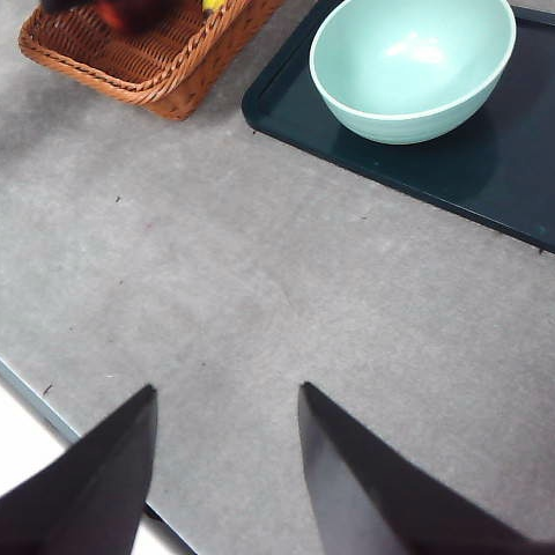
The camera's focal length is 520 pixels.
**Question:** Is the bowl near <402, 68> on the left or right of the gripper as seen in the photo?
**Answer:** right

**Question:** How far forward must the end effector still travel before its fingertips draw level with the dark tray near <508, 170> (cm)? Number only.
**Answer:** 22.2

**Question:** How big is the sideways gap from the hand to the dark tray near <508, 170>, and which way (cm)?
**Answer:** 17.4 to the right

**Question:** Moving forward 60 cm along where it's aimed, does the hand stay short of the bowl near <402, 68>?
**Answer:** no

**Question:** Homework: given the wrist camera view, must the robot's hand move up or down to point directly at the dark tray near <508, 170>?
**Answer:** up

